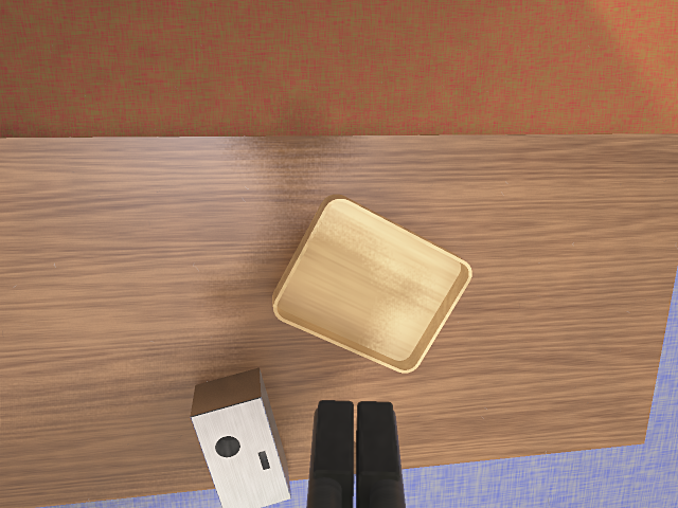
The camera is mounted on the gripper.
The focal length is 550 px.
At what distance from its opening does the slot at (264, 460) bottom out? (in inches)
0.3
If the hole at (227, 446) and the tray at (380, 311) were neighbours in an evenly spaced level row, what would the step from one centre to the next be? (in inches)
4.6
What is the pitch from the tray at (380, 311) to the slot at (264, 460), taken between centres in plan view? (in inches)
4.4
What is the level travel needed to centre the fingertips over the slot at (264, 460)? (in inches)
4.9
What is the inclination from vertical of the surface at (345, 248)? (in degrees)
90
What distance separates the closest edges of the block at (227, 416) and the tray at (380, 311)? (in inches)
1.5
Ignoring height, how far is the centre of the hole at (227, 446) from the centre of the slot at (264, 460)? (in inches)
0.9
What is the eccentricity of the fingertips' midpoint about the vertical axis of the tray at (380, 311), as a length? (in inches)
2.2
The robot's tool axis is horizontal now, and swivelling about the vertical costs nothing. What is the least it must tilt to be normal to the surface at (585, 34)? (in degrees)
90
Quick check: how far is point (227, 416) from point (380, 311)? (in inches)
4.2
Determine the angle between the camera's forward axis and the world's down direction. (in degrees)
19
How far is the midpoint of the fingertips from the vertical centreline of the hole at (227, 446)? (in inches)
4.7
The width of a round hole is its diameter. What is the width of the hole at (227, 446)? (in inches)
0.5
